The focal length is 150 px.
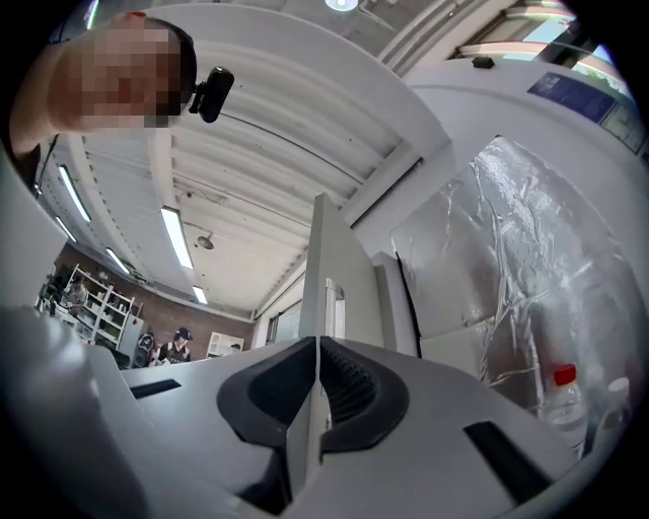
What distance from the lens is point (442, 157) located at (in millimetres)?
730

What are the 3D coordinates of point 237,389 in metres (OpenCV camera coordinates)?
(-0.034, 0.053, 0.046)

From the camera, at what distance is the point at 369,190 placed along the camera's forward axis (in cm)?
116.1

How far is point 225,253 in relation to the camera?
218.6cm

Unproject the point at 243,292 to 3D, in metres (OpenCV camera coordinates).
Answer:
(-1.855, 0.782, 3.360)

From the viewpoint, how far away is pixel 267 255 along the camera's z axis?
2201 millimetres

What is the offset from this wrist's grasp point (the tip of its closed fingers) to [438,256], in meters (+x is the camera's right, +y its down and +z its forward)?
(0.273, -0.059, 0.197)

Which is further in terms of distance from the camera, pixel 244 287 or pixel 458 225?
pixel 244 287

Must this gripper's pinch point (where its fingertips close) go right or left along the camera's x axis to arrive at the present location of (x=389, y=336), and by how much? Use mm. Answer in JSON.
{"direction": "right", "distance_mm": 141}

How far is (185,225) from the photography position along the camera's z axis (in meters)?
1.686

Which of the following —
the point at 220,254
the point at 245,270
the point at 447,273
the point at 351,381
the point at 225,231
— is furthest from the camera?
the point at 245,270

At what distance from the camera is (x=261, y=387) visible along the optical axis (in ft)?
0.186

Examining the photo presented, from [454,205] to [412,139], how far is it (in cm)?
87.0

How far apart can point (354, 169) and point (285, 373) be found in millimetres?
1417

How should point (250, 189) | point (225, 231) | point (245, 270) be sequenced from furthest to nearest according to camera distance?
point (245, 270)
point (225, 231)
point (250, 189)

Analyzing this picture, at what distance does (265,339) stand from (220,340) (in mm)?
1540

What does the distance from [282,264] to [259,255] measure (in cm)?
38.0

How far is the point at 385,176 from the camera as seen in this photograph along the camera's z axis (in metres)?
1.027

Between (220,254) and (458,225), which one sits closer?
(458,225)

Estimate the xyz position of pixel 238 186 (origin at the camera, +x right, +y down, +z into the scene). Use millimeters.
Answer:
(-815, -717, 1308)

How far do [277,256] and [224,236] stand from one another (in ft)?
2.610

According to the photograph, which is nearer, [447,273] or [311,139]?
[447,273]

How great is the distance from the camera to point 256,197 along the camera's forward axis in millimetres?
1417

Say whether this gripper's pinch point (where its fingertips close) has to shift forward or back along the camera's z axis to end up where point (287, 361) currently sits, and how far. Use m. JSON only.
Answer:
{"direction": "back", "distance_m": 0.029}

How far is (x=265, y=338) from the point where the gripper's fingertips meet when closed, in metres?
4.532

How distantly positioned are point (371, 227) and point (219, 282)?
3327mm

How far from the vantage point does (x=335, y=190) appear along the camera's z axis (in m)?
1.351
